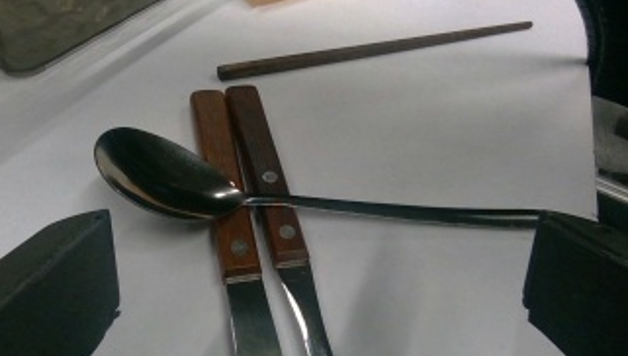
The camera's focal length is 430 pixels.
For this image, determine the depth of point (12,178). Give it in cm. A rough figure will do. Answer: 16 cm.
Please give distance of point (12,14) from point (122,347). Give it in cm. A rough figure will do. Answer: 15 cm.
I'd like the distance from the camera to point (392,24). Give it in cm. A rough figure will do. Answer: 30 cm.
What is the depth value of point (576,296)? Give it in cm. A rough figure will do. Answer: 7 cm.
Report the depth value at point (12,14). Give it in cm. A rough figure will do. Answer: 18 cm.
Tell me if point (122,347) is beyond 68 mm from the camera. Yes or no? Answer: Yes.
